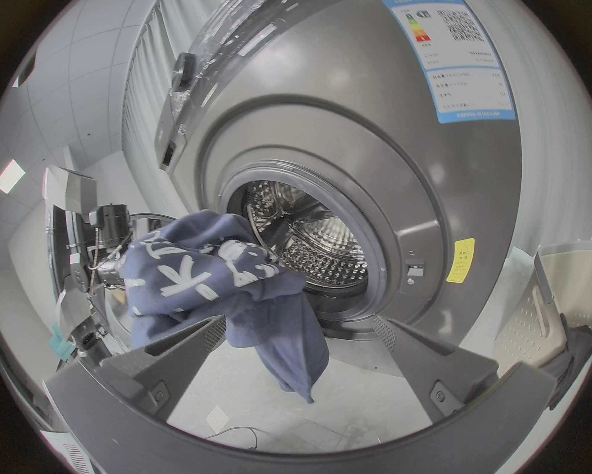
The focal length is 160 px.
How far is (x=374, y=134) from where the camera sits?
10.2 centimetres

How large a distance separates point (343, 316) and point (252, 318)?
0.586ft

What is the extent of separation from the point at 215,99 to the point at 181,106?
79 mm

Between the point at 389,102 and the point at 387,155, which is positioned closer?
the point at 389,102

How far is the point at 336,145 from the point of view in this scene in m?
0.126

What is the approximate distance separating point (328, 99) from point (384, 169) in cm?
7.2

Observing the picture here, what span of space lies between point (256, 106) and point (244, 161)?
0.244 feet

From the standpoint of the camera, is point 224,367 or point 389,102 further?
point 224,367

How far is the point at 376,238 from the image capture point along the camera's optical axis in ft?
0.505

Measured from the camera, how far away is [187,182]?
0.958ft

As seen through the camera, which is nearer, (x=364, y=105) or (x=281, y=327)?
(x=364, y=105)

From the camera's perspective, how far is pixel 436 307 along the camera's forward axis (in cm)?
15.0

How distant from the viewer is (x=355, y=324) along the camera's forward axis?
26.6 centimetres

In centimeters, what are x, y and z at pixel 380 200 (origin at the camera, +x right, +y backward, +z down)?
(7.7, -13.5, -3.3)

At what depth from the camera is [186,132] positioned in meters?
0.199

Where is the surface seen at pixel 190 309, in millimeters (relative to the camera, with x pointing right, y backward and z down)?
(-74, -94, 51)

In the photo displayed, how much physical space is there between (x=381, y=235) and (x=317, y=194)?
0.079 metres

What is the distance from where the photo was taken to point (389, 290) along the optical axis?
182 mm

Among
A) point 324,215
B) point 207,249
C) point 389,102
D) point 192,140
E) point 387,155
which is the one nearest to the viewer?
point 389,102

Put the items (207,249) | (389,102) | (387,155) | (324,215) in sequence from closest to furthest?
(389,102)
(387,155)
(207,249)
(324,215)

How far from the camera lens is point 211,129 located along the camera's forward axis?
175mm

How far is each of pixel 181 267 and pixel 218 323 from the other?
0.052m

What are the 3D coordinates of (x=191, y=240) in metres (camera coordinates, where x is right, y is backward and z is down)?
(-0.099, -0.134, 0.004)
